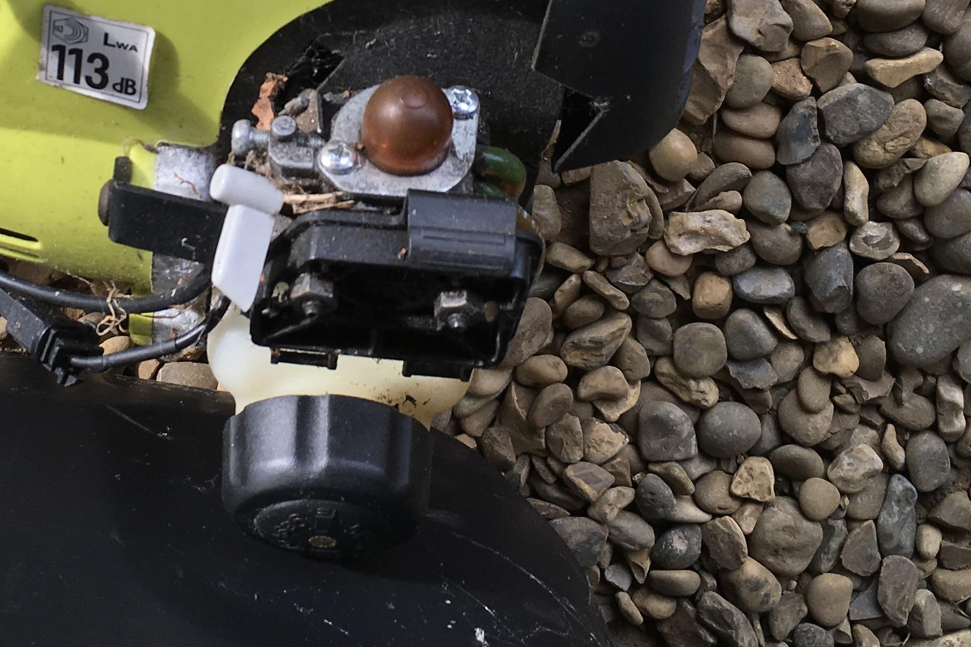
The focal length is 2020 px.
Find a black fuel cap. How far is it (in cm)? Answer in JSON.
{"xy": [326, 473], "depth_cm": 48.2}
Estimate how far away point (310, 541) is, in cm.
49.8
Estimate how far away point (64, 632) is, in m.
0.481
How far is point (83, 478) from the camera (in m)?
0.521
